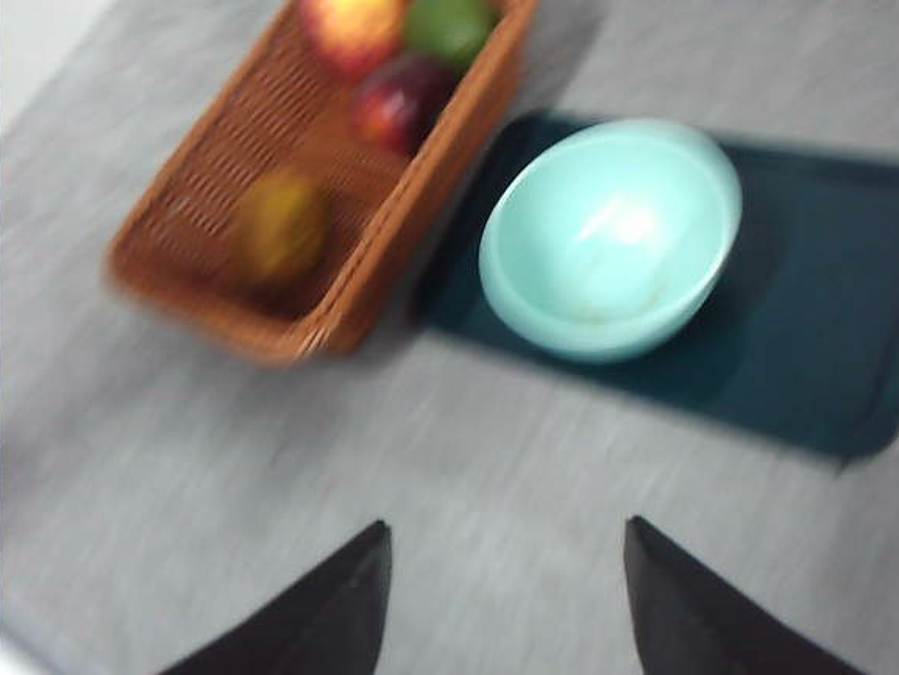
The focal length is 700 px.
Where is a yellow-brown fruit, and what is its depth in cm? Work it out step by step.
Position in the image: (283, 224)
Edges: (270, 286), (291, 171)
Span in the image = sqrt((291 - 270)**2 + (286 - 171)**2) = 117 px
Physical span ~ 7.4 cm
Distance = focal length * physical span / span in the image = 700 * 7.4 / 117 = 44.3 cm
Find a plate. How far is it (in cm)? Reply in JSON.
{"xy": [835, 297], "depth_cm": 34.7}
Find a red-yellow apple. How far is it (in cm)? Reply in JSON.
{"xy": [355, 24], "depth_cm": 45.8}
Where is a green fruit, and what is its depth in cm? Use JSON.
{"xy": [448, 24], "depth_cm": 43.0}
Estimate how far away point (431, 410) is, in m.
0.396
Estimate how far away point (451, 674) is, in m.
0.332
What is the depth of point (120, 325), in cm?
50.6
